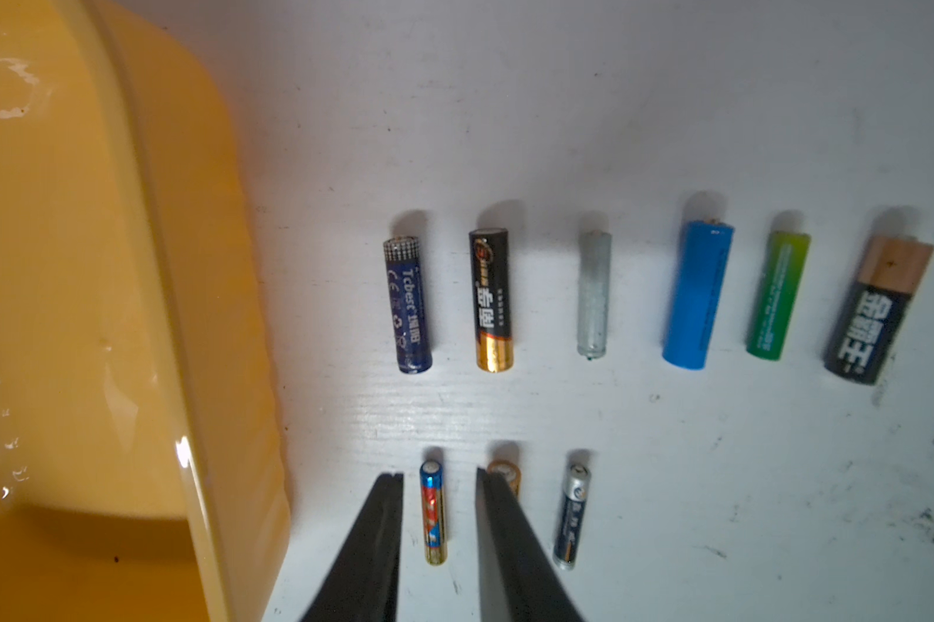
Q1. tool tip to the black-and-copper battery located at (x=486, y=240), in tool frame
A rough figure will do.
A1. 17 mm to the right / 36 mm up / 63 mm forward

